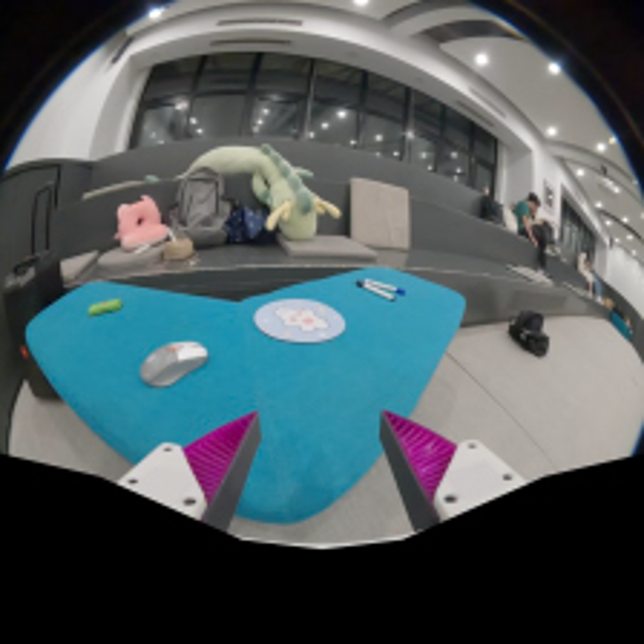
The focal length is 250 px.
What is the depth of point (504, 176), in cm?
323.1
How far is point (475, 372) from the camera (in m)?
1.170
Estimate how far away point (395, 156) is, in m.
2.816
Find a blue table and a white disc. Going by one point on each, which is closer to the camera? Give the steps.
Blue table: pixel (346, 389), depth ≈ 37.1 cm
White disc: pixel (291, 320), depth ≈ 54.3 cm
Compare the depths: 37.1 < 54.3
Answer: blue table
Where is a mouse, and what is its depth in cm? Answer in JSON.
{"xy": [173, 363], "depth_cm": 33.5}
